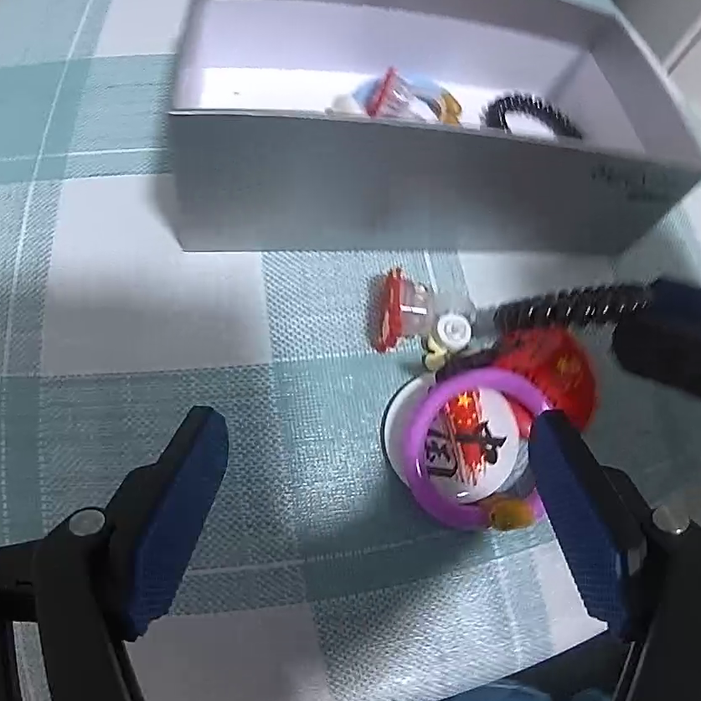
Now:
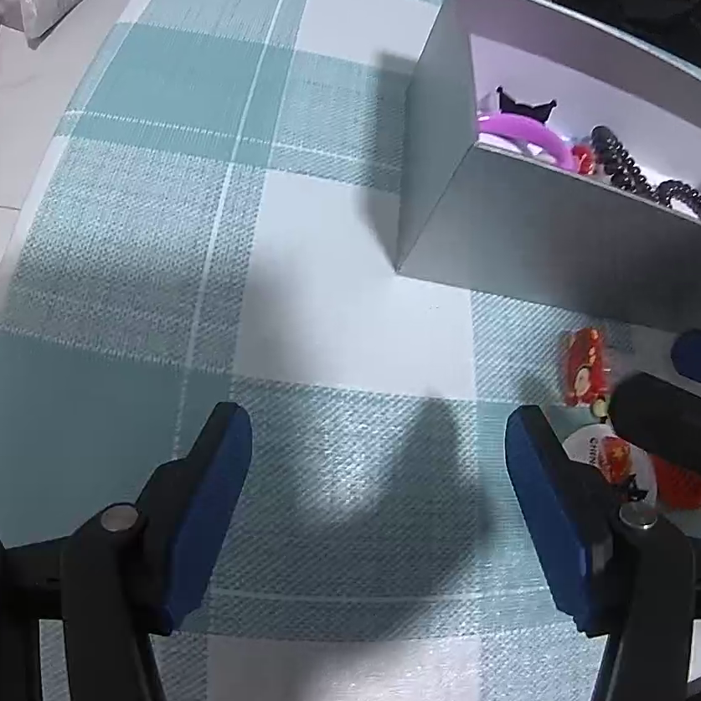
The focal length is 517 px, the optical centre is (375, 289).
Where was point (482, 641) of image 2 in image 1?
[314, 608]
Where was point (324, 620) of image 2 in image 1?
hidden
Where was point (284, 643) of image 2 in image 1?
hidden
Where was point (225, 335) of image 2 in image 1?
[33, 341]
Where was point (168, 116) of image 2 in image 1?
out of view
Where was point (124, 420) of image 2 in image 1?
out of view
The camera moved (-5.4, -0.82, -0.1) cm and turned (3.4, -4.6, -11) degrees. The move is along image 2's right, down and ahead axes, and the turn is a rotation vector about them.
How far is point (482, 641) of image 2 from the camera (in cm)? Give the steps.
Same point in image 1: (314, 608)
Lens distortion: too large to triangulate
Depth ≈ 11.9 cm
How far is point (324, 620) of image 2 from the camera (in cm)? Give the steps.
Same point in image 1: hidden, so can't triangulate
Depth ≈ 11.3 cm
